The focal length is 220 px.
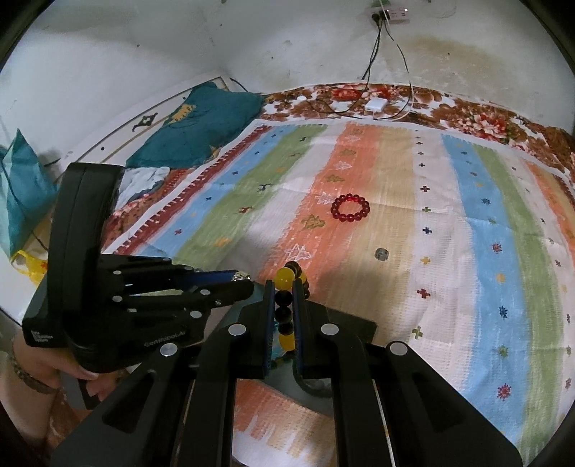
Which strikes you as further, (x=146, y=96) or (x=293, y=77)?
(x=293, y=77)

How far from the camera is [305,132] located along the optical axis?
2.184ft

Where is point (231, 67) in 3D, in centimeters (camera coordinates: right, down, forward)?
(-33.0, -99.9, 100.3)

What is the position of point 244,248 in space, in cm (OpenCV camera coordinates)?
(-7.0, 2.1, 36.2)

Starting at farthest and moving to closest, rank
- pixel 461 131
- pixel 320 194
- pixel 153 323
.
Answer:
pixel 461 131 → pixel 320 194 → pixel 153 323

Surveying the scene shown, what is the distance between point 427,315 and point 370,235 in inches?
6.07

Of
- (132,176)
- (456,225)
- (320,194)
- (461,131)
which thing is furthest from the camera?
(132,176)

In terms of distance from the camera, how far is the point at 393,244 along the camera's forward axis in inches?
12.01

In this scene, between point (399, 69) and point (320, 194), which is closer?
point (320, 194)

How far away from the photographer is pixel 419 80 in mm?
665

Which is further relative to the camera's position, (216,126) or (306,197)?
(216,126)

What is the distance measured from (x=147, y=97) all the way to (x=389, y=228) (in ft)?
3.60

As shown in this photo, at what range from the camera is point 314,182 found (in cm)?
45.5

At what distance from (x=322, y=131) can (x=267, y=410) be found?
0.70 m

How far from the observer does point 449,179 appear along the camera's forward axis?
377 millimetres

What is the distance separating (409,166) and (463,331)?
0.38m

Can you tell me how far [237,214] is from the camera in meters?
0.43

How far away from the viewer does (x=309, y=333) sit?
0.257ft

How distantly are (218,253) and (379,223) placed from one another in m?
0.27

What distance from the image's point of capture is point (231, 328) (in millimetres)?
77

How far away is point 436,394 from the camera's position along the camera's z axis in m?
0.04

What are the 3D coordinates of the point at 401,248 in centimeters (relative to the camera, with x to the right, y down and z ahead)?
(16.9, 1.9, 29.6)

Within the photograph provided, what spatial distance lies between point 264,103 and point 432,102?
0.78 m
